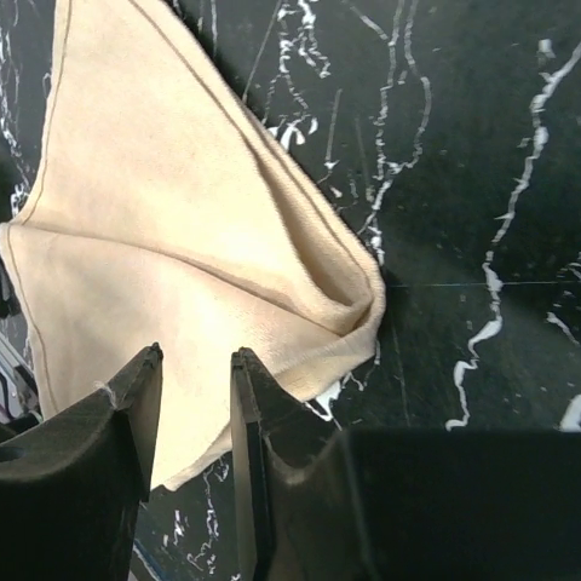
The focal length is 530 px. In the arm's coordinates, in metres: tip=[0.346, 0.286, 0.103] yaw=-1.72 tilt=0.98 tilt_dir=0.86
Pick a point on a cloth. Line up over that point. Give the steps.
Cloth: pixel (178, 242)
Going straight down, the gripper lands at: (366, 287)
Gap right in the image ≈ -0.124 m
Gap up in the image ≈ -0.014 m (measured in the arm's xy plane; from this camera angle, the point appears above the landing spot)
Image right, in the arm's axes = (cos(yaw), sin(yaw)) = (cos(-1.72), sin(-1.72)) = (-0.149, -0.989)
Image up, in the arm's axes = (-sin(yaw), cos(yaw)) = (0.989, -0.149)
Move = gap right × image right + gap up × image up = -0.124 × (-0.149, -0.989) + (-0.014) × (0.989, -0.149) = (0.005, 0.125) m
Goal = tip + move = (0.346, 0.286) + (0.005, 0.125) = (0.351, 0.411) m
Length of the move = √(0.005² + 0.125²) = 0.125 m
Already lined up (within 0.02 m)? 0.125 ≥ 0.02, so no
